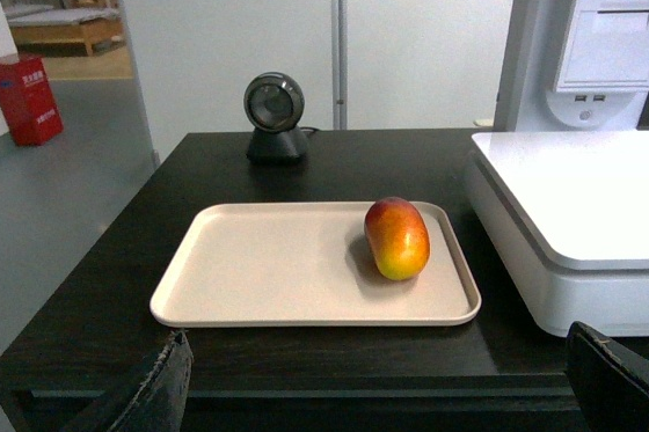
Query: Give me the width of the dark red mango, please. Roughly is fine. Write numbers in words.
Result: Fifty-eight millimetres
Query: The round grey barcode scanner and the beige tray: distance? Roughly is fine. Write numbers in words.
Result: Three hundred twelve millimetres
Query: Camera-to-round grey barcode scanner range? Roughly is fine. Write numbers in words.
Result: Seven hundred thirteen millimetres
